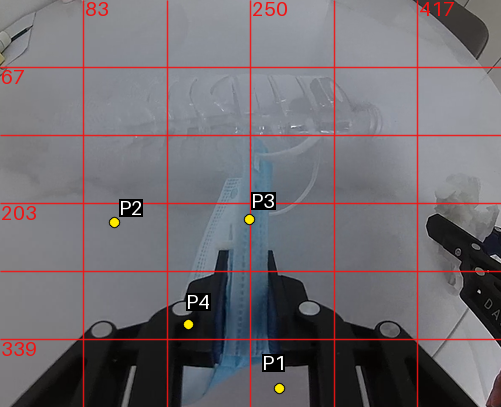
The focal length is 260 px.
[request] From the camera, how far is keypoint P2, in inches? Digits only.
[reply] 6.9
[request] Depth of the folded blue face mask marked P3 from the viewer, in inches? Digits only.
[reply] 4.8
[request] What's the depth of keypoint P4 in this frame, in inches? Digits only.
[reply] 2.8
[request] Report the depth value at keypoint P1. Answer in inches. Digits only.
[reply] 5.8
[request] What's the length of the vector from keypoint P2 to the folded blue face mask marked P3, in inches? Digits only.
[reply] 4.4
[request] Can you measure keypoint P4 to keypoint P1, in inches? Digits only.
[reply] 4.9
